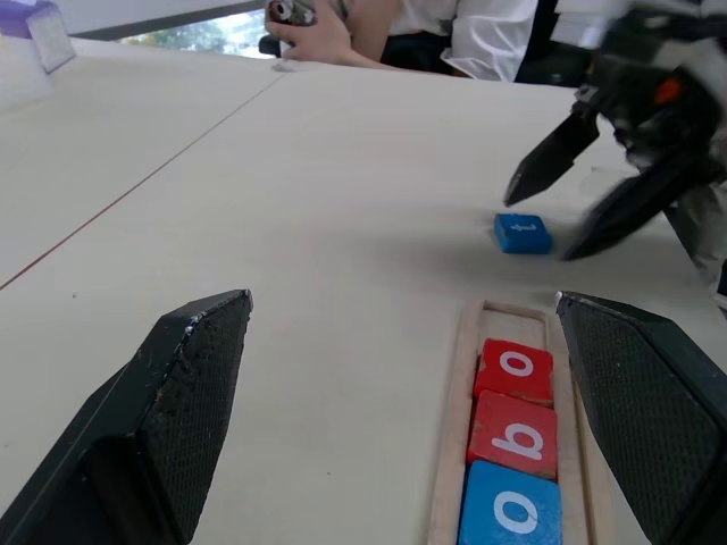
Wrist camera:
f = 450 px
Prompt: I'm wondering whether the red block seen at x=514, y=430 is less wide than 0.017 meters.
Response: nope

